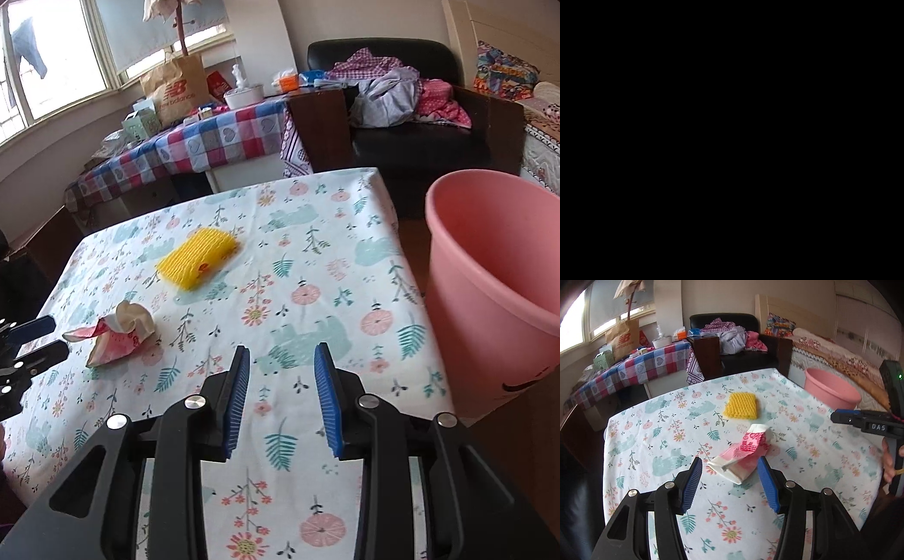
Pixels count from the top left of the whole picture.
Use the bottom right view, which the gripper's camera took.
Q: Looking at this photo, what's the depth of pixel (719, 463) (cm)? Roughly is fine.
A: 15 cm
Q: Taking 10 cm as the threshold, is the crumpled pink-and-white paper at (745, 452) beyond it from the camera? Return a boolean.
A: true
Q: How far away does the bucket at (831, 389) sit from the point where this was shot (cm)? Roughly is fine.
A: 26 cm
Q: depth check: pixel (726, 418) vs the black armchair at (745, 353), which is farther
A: the black armchair at (745, 353)
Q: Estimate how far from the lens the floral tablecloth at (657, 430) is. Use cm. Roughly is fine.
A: 22 cm
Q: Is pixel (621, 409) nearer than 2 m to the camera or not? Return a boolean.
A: true
